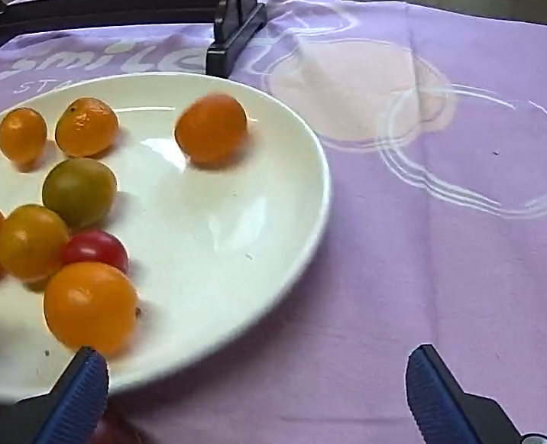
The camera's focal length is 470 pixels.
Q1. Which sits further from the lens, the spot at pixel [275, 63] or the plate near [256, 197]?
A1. the spot at pixel [275, 63]

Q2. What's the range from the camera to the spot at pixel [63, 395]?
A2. 8.8 cm

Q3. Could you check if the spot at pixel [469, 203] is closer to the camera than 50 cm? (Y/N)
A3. Y

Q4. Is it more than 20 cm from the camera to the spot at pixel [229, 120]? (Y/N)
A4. Y

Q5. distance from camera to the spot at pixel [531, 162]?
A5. 27.7 cm

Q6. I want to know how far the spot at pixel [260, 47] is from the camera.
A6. 43.0 cm

